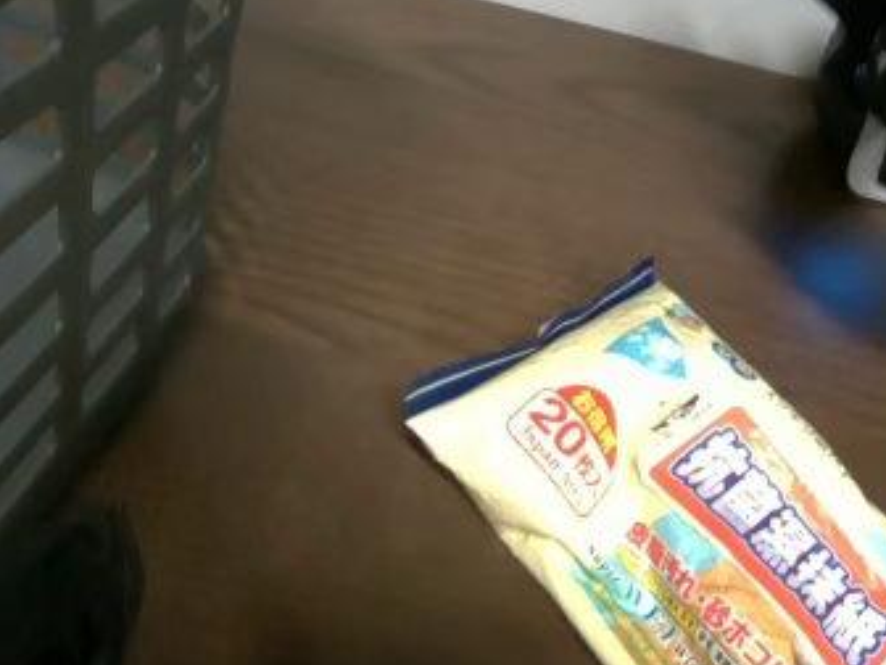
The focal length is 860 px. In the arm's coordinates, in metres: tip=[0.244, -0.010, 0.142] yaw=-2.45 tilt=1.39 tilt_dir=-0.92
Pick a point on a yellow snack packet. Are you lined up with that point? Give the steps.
Yellow snack packet: at (729, 505)
Going straight down, the gripper lands: below the image
Offset right in the image: about 0.091 m
Offset up in the image: about 0.110 m
Image right, in the arm's axes = (cos(yaw), sin(yaw)) = (cos(-2.45), sin(-2.45)) = (-0.770, -0.638)
Image up, in the arm's axes = (-sin(yaw), cos(yaw)) = (0.638, -0.770)
Move = offset right * image right + offset up * image up = 0.091 * (-0.770, -0.638) + 0.110 * (0.638, -0.770) = (0.000, -0.143) m
Target = tip + move = (0.244, -0.010) + (0.000, -0.143) = (0.244, -0.153) m
Distance to move = sqrt(0.000^2 + (-0.143)^2) = 0.143 m
Lined up (within 0.02 m)? 0.143 >= 0.02, so no
